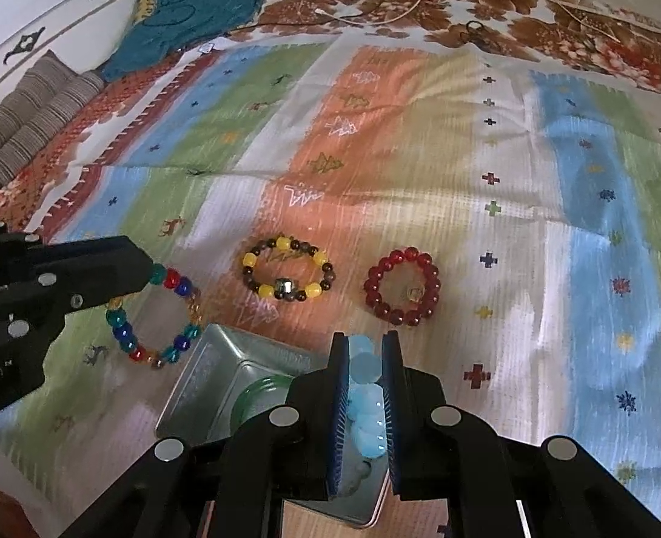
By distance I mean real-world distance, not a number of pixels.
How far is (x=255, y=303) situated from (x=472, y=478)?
0.920ft

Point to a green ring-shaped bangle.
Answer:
(258, 391)

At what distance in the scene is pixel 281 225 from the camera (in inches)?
14.83

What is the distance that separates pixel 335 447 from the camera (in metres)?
0.08

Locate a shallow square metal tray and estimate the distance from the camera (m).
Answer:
[202,376], 0.241 m

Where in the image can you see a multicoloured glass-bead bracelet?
(153,315)

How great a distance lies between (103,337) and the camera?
1.019ft

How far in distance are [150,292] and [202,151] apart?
21.8cm

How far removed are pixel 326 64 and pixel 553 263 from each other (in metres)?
0.48

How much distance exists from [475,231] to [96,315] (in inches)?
15.29

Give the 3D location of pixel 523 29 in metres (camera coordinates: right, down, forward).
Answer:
(0.398, -0.514, 0.596)

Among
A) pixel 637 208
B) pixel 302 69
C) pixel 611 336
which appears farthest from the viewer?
pixel 302 69

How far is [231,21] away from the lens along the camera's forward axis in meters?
0.74

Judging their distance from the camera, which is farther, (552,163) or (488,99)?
(488,99)

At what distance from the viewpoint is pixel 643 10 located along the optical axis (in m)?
0.52

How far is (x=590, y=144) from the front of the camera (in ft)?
1.29

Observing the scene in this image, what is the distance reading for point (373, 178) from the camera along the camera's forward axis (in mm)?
391

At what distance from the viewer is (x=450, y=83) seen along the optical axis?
0.49 m

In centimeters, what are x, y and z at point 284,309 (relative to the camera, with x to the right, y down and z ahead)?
(-4.0, 3.5, 31.9)

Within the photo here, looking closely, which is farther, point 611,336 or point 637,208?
point 637,208
